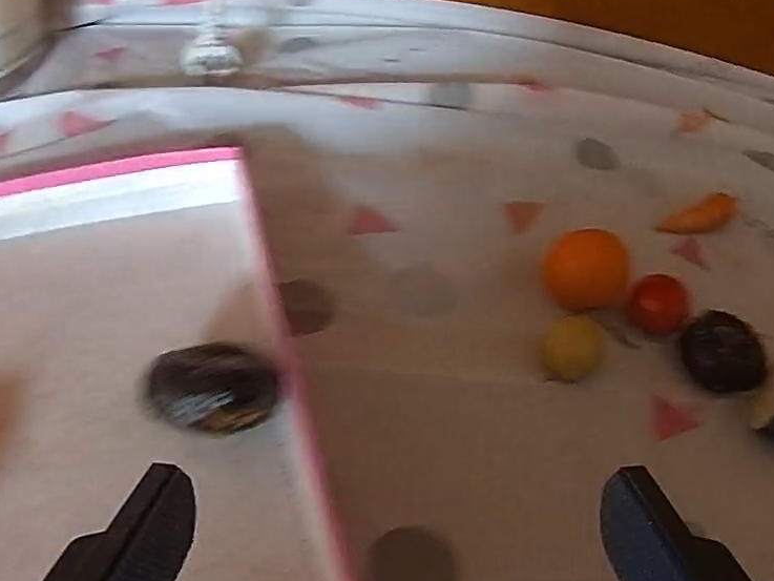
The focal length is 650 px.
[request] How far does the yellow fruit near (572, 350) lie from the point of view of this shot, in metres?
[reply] about 0.256m
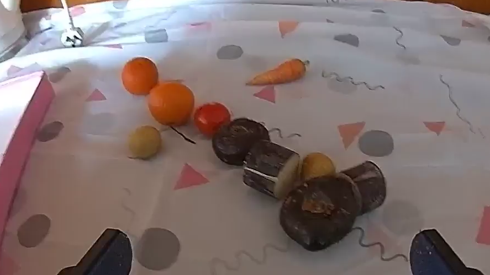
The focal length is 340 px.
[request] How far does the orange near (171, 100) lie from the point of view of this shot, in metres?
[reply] about 0.276m
